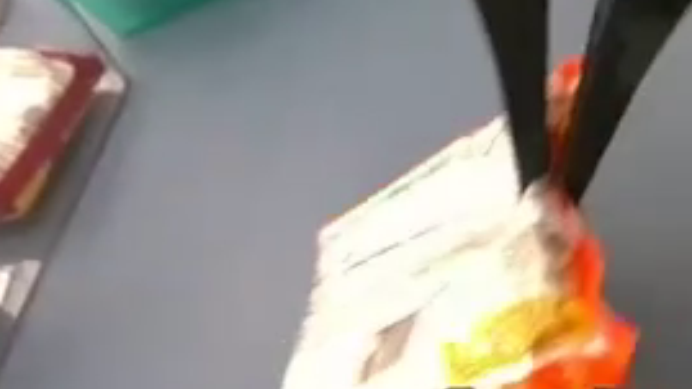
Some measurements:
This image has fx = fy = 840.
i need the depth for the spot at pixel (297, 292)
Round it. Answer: 34cm or so.
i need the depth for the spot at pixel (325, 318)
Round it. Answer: 24cm or so.
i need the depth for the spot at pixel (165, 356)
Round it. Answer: 35cm or so.
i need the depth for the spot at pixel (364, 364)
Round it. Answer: 21cm or so.
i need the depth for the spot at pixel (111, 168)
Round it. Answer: 45cm or so.
